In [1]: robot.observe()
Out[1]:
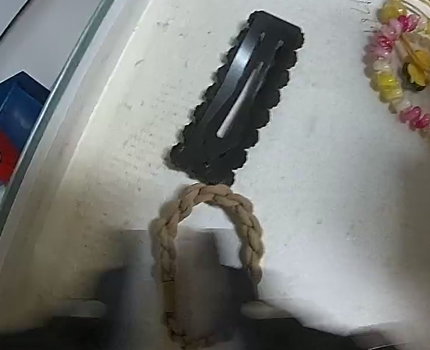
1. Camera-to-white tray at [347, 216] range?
14.7 cm.
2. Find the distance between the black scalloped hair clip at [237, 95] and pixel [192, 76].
2.4 cm.
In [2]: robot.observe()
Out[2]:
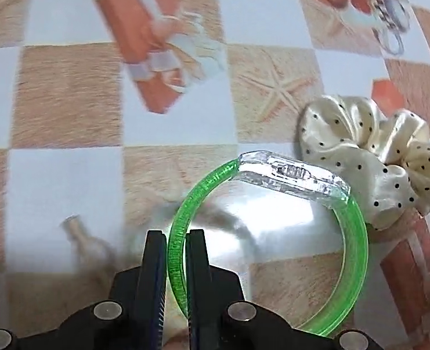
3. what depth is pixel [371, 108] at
19.9 cm.
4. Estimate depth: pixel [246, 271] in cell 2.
18.8 cm.
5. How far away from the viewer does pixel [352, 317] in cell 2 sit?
19.4 cm.
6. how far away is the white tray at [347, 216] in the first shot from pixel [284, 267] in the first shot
3.5 cm.
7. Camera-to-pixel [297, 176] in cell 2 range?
14.5 cm.
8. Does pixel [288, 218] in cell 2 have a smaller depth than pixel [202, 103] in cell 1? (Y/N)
N.
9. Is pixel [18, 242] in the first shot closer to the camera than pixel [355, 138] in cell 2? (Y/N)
Y.
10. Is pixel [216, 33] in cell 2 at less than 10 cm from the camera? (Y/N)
N.
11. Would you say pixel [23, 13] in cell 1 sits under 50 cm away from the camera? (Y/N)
N.
